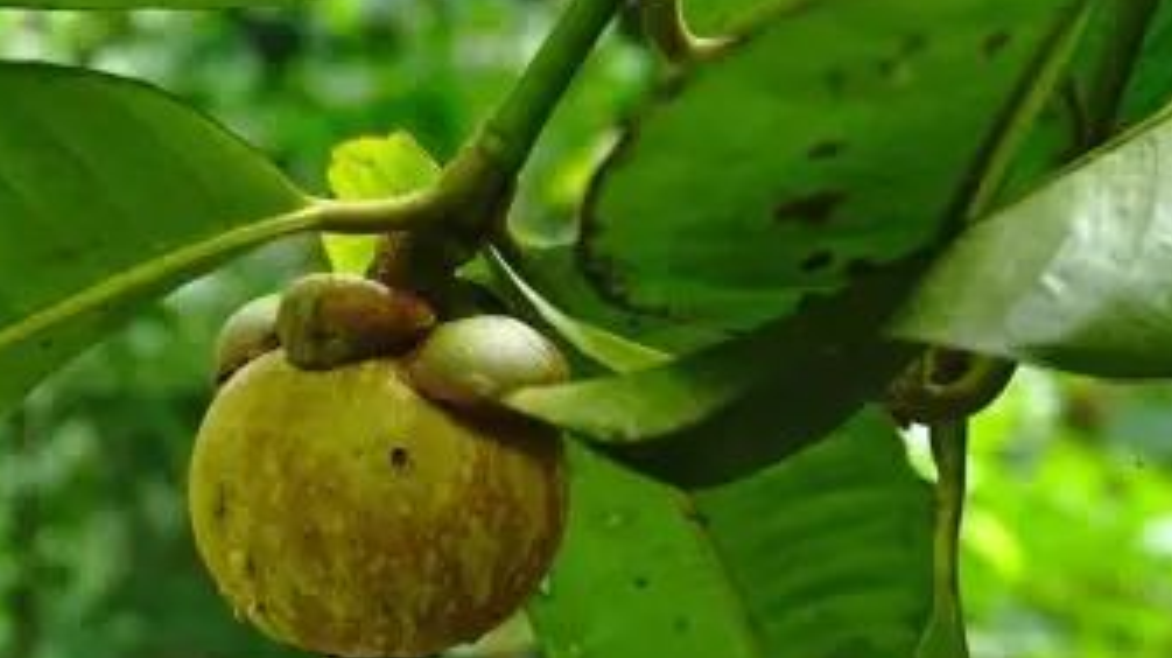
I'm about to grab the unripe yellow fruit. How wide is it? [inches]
Approx. 2.2 inches
